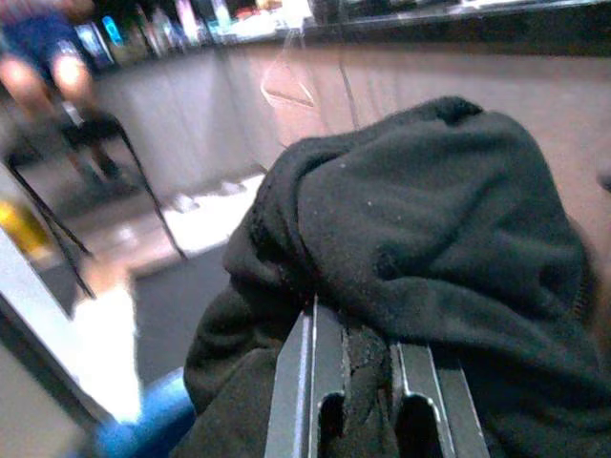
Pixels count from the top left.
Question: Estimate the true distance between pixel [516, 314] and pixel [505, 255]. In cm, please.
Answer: 1.3cm

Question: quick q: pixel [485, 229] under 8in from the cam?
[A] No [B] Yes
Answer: [B] Yes

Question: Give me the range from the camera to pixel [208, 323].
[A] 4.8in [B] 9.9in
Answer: [A] 4.8in

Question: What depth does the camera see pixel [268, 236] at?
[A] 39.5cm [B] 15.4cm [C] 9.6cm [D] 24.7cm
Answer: [C] 9.6cm

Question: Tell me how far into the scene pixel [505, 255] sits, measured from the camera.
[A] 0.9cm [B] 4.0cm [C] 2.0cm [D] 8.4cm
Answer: [D] 8.4cm

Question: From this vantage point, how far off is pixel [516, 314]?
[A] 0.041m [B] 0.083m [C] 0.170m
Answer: [B] 0.083m

